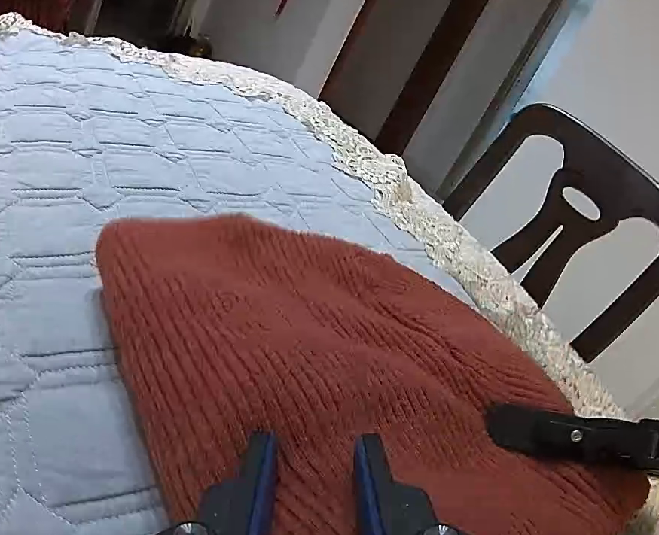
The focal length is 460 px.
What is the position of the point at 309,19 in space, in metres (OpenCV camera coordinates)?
(-0.090, -1.323, 2.216)

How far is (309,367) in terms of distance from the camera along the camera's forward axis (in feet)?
0.479

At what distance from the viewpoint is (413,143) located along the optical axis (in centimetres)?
313.5

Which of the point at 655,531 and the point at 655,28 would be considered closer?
the point at 655,531

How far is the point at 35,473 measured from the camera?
0.113m

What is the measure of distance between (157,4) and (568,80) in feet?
10.696

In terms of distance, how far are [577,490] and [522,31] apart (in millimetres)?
3049

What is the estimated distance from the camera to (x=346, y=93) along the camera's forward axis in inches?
112.01

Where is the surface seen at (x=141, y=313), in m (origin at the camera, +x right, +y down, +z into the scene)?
(-0.067, 0.015, 0.156)

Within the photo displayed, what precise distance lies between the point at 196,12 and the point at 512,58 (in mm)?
2265

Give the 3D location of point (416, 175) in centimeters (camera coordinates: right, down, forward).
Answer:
(61.2, -65.9, 322.3)

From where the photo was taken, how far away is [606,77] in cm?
115.6

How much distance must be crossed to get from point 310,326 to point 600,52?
4.882ft

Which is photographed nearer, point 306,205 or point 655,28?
point 306,205

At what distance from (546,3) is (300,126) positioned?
9.162 ft

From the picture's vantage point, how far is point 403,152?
3.163 meters

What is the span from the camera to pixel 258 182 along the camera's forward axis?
1.082 ft

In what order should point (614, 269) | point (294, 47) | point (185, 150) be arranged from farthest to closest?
1. point (294, 47)
2. point (614, 269)
3. point (185, 150)

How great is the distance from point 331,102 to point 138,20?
1896mm

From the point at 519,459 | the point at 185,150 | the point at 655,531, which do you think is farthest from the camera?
the point at 185,150

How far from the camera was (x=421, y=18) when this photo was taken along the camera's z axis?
107.01 inches

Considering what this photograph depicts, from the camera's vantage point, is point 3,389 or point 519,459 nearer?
point 3,389

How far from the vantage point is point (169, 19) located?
3.119 metres
